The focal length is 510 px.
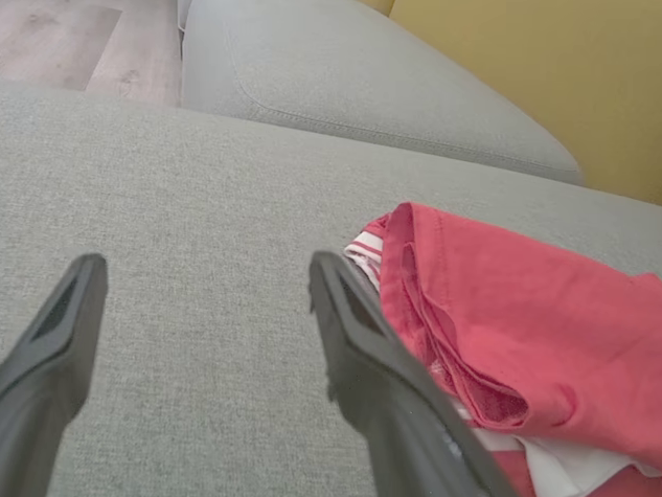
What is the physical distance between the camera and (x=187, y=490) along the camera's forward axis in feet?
0.584

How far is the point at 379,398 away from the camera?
8.0 cm

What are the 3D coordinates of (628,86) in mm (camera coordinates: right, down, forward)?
(432, -243, 857)

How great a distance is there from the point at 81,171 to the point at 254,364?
170 millimetres

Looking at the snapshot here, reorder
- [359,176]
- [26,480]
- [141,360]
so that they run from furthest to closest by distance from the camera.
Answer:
1. [359,176]
2. [141,360]
3. [26,480]

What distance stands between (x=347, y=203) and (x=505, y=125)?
54.2cm

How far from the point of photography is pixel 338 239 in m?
0.327

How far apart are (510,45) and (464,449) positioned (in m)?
1.177

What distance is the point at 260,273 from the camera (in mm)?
275

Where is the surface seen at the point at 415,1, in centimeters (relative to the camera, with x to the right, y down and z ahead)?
(23.7, -70.6, 151.7)

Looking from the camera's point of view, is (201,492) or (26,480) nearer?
(26,480)

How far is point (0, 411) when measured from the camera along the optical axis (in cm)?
6.0

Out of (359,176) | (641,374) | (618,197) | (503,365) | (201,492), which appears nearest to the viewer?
(201,492)

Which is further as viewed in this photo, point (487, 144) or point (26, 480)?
point (487, 144)

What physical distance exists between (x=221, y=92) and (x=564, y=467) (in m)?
0.625

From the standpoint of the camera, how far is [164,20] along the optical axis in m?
2.136

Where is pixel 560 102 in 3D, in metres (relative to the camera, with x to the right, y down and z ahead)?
(0.382, -0.252, 0.967)

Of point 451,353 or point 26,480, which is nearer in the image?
point 26,480

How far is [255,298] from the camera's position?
0.848 ft

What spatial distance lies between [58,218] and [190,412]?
13.4 centimetres

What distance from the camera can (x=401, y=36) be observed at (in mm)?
1178

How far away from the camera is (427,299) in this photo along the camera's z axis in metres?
0.260

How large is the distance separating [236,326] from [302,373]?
0.036m
